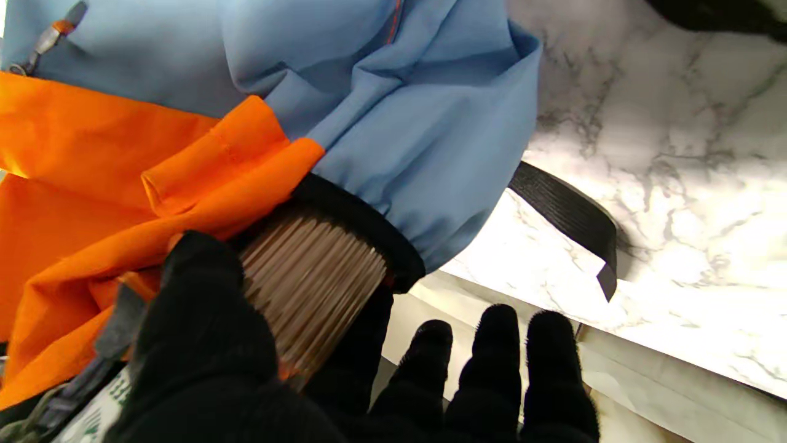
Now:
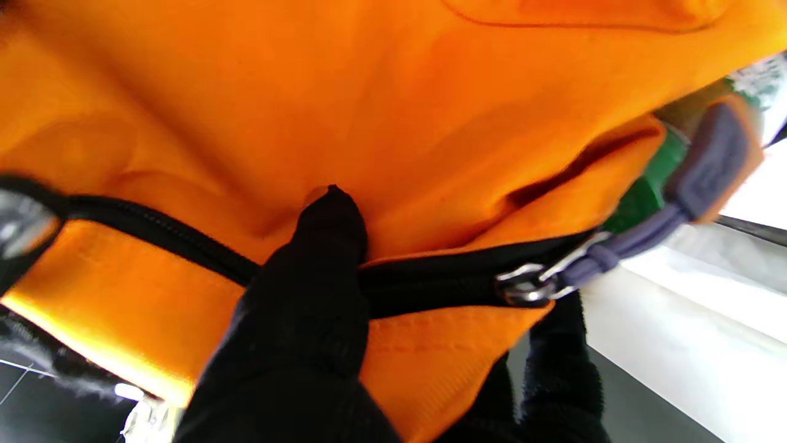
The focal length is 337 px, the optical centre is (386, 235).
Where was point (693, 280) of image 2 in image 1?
[437, 293]
